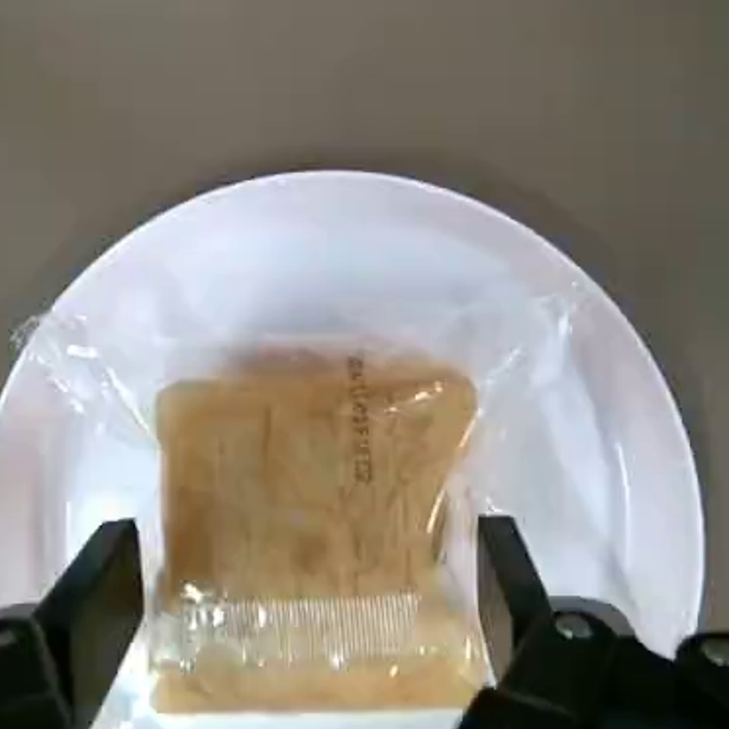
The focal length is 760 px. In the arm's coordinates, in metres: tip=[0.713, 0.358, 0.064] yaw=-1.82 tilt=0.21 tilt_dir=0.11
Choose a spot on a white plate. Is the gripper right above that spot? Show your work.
White plate: pixel (633, 551)
Going straight down, the gripper lands at: (320, 522)
Offset right in the image ~ 0.075 m
Offset up in the image ~ -0.013 m
Image right, in the arm's axes = (cos(yaw), sin(yaw)) = (cos(-1.82), sin(-1.82)) = (-0.247, -0.969)
Image up, in the arm's axes = (-sin(yaw), cos(yaw)) = (0.969, -0.247)
Move = offset right * image right + offset up * image up = 0.075 * (-0.247, -0.969) + (-0.013) * (0.969, -0.247) = (-0.031, -0.069) m
Target = tip + move = (0.713, 0.358) + (-0.031, -0.069) = (0.682, 0.289) m
Distance to move = sqrt((-0.031)**2 + (-0.069)**2) = 0.076 m
Lined up (within 0.02 m)? 0.076 >= 0.02, so no
